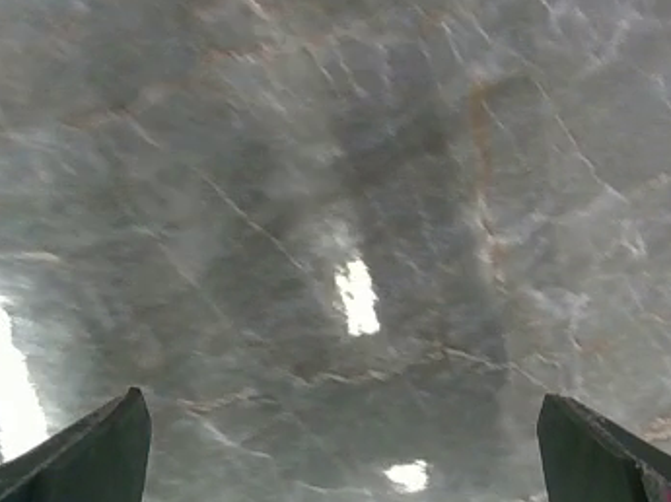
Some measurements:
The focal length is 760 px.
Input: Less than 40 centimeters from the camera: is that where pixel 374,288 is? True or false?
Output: true
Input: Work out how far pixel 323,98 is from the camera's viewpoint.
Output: 15.6 centimeters
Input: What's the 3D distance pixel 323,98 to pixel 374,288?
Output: 4.1 centimeters
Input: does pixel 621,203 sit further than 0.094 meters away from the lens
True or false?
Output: true
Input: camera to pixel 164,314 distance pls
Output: 15.7 centimeters
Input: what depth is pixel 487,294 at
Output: 16.6 centimeters
